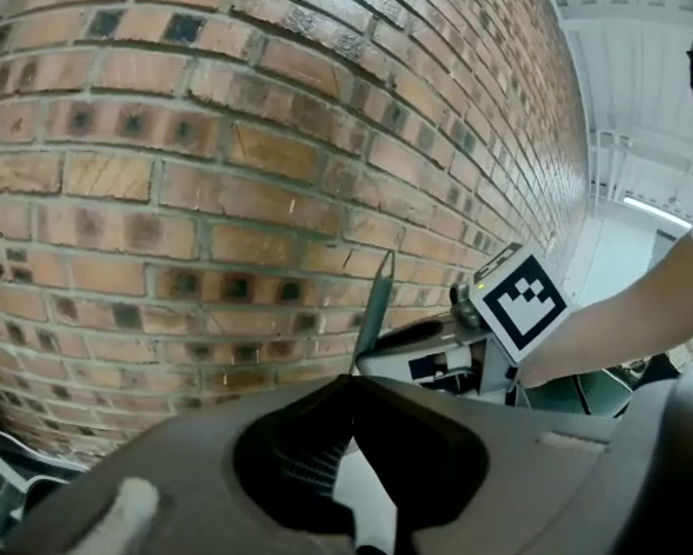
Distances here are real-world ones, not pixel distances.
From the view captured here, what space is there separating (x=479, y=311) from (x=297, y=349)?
1.022 ft

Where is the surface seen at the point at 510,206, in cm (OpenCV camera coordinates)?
(52.3, -22.8, 54.9)

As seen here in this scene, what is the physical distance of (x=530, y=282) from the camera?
0.122 m

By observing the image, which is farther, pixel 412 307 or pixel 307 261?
pixel 412 307

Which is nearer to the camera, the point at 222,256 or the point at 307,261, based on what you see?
the point at 222,256

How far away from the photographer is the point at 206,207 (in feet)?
0.684

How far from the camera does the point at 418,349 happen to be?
0.167m

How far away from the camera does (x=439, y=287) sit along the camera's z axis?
1.657 feet

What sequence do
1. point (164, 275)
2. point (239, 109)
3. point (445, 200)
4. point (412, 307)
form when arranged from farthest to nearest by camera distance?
point (412, 307) > point (445, 200) > point (164, 275) > point (239, 109)

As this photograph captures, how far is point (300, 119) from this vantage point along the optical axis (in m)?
0.215

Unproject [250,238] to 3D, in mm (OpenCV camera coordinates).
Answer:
(-121, -50, 248)

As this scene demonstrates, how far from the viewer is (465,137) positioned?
350 mm

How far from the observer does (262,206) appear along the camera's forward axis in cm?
24.0

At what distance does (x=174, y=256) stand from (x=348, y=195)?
0.796 ft

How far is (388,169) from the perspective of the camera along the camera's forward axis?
30.2 cm

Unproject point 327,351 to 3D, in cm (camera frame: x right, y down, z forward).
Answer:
(-3.7, 14.7, 40.1)

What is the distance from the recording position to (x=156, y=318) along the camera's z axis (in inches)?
8.73

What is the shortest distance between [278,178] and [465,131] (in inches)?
15.41

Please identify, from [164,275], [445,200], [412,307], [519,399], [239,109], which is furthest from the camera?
[412,307]

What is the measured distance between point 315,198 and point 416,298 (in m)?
0.330

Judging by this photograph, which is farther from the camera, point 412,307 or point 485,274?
point 412,307

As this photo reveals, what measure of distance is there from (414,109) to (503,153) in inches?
13.84

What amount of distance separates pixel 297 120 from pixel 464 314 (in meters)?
0.278
